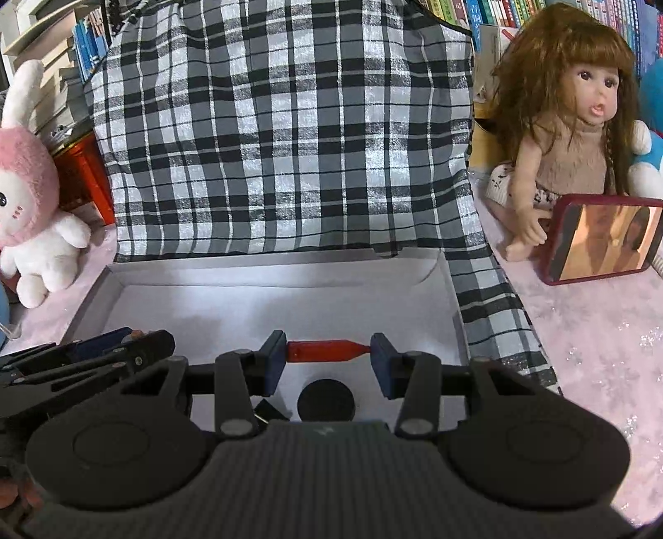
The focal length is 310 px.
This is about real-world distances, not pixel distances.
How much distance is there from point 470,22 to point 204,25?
0.30m

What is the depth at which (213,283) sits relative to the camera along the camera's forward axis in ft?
0.81

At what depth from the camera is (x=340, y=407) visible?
16.4 cm

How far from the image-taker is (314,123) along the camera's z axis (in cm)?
26.4

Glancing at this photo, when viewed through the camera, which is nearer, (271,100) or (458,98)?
(458,98)

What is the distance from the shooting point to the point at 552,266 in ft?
0.66

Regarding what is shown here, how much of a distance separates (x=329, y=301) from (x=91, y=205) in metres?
0.39

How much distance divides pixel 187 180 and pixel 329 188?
148 millimetres

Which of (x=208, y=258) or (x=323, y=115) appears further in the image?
(x=323, y=115)

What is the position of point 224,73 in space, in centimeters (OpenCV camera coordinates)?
(-9.8, -18.3, 24.4)

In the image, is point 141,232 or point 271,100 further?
point 141,232

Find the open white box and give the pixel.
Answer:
[286,265]

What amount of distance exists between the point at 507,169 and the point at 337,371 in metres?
0.26

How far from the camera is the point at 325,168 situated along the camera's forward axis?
0.28 meters

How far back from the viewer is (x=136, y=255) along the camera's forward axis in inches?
12.26

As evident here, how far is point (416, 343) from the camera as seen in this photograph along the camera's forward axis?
0.625 feet

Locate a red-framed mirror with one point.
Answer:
(605, 238)

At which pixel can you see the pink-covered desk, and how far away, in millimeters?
(580, 331), 176 millimeters

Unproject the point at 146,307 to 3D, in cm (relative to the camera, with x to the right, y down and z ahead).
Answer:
(-16.5, 3.9, 24.5)

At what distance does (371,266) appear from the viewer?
22.1cm

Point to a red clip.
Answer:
[327, 350]
